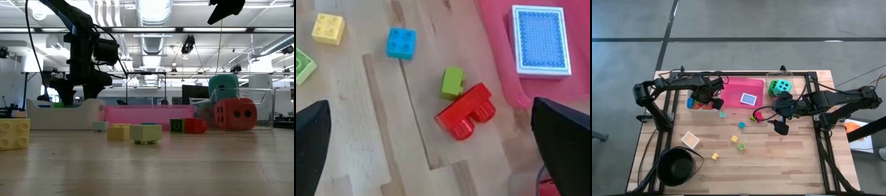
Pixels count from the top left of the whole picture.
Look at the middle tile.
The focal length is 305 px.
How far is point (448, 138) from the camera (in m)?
0.348
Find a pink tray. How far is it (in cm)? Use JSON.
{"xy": [579, 10], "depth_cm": 40.6}
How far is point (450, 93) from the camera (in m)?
0.336
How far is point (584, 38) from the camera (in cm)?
39.2
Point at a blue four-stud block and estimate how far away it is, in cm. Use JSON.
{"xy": [401, 44], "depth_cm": 36.5}
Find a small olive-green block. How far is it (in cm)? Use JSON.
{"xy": [452, 81], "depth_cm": 33.9}
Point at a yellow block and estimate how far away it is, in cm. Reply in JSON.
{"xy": [328, 29], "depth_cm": 37.1}
